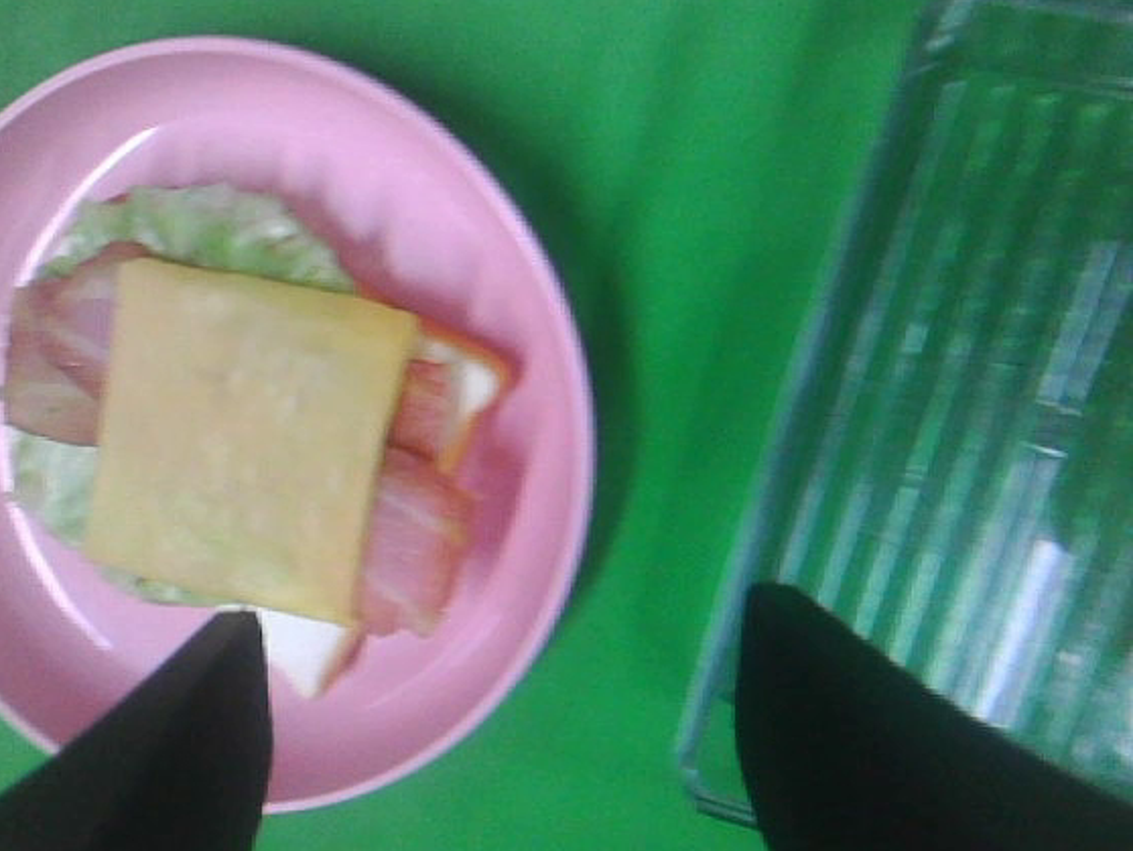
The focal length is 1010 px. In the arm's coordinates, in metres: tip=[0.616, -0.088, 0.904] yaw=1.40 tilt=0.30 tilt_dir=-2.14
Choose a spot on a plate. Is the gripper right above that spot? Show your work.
Plate: at (443, 202)
Spot straight below the gripper: (637, 377)
Gap right in the image ≈ -0.053 m
Gap up in the image ≈ 0.046 m
Image right, in the arm's axes = (cos(yaw), sin(yaw)) = (cos(1.40), sin(1.40)) = (0.170, 0.985)
Image up, in the arm's axes = (-sin(yaw), cos(yaw)) = (-0.985, 0.170)
Move = gap right × image right + gap up × image up = -0.053 × (0.170, 0.985) + 0.046 × (-0.985, 0.170) = (-0.054, -0.044) m
Target = tip + move = (0.616, -0.088) + (-0.054, -0.044) = (0.562, -0.132) m
Distance to move = √((-0.054)² + (-0.044)²) = 0.070 m
Lined up (within 0.02 m)? 0.070 ≥ 0.02, so no
